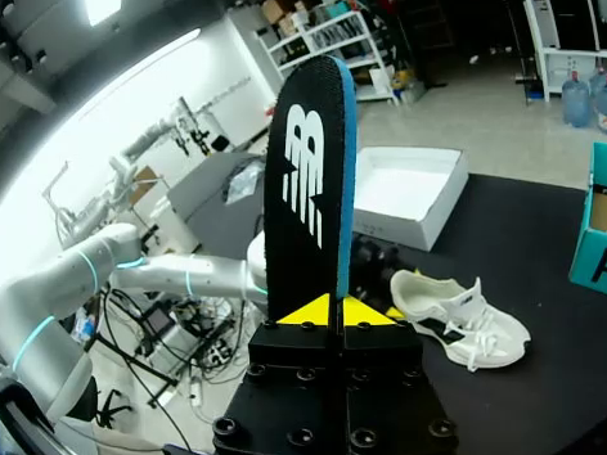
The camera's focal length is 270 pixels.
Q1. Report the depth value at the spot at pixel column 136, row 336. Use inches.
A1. ~70.5 in

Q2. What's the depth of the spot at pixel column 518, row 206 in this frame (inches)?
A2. ~20.5 in

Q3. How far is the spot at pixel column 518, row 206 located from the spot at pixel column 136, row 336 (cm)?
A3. ~247.2 cm

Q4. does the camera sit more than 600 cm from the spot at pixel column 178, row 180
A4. No

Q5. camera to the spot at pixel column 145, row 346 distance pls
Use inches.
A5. ~64.0 in

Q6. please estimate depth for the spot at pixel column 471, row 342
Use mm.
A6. ~366 mm

